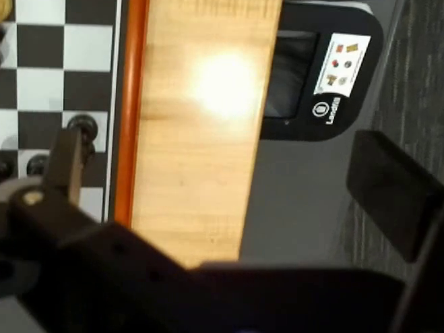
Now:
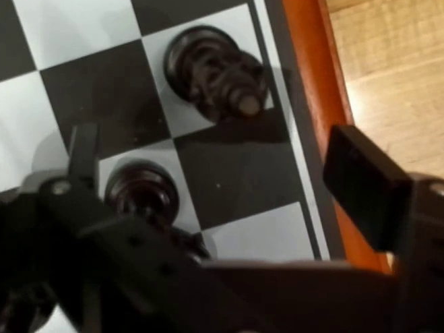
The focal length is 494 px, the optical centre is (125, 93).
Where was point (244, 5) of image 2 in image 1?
[106, 112]
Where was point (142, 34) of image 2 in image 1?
[63, 110]
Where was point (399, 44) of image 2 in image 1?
[166, 140]
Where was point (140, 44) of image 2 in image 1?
[61, 113]
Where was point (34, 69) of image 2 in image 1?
[16, 109]
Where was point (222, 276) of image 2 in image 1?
on the gripper
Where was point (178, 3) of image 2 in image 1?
[81, 103]
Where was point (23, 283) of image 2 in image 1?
on the gripper
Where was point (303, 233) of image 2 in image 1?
[101, 200]
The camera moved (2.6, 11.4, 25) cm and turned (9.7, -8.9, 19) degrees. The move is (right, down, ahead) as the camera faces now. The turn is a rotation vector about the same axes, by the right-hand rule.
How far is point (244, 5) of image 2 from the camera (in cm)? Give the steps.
Match in image 1: (106, 112)
Lens distortion: small
Corrected for the turn = (106, 112) rotated by (-9.7, 8.9, -19) degrees = (204, 189)
Shift in y = 189 - 5 = 184 px
Pixels from centre = 189 - 93 = 96 px
Depth = (focal length * move down - pixels from centre * move ahead) / shift = (494 * 11.4 - 96 * 25) / 184 = (5631.6 - 2400) / 184 = 3231.6 / 184 = 17.6 cm
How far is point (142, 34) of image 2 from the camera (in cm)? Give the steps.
Match in image 1: (63, 110)
Lens distortion: small
Corrected for the turn = (63, 110) rotated by (-9.7, 8.9, -19) degrees = (161, 200)
Shift in y = 200 - 34 = 166 px
Pixels from centre = 200 - 93 = 107 px
Depth = (focal length * move down - pixels from centre * move ahead) / shift = (494 * 11.4 - 107 * 25) / 166 = (5631.6 - 2675) / 166 = 2956.6 / 166 = 17.8 cm
